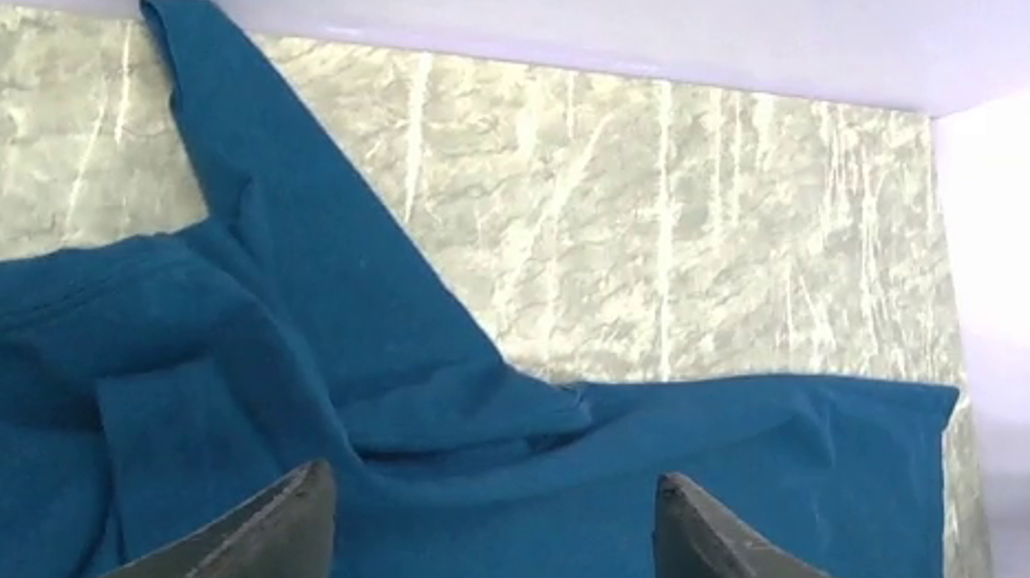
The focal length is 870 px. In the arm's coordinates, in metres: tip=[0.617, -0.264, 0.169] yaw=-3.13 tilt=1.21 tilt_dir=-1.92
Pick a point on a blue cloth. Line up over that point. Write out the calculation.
Blue cloth: pixel (40, 420)
Where the gripper would land: (192, 507)
Gap right in the image ≈ -0.041 m
Gap up in the image ≈ 0.021 m
Image right, in the arm's axes = (cos(yaw), sin(yaw)) = (cos(-3.13), sin(-3.13)) = (-1.000, -0.012)
Image up, in the arm's axes = (-sin(yaw), cos(yaw)) = (0.012, -1.000)
Move = gap right · image right + gap up · image up = -0.041 · (-1.000, -0.012) + 0.021 · (0.012, -1.000) = (0.041, -0.021) m
Goal = tip + move = (0.617, -0.264) + (0.041, -0.021) = (0.658, -0.285) m
Distance to move = √(0.041² + (-0.021)²) = 0.046 m
Lined up already (within 0.02 m)? 0.046 ≥ 0.02, so no
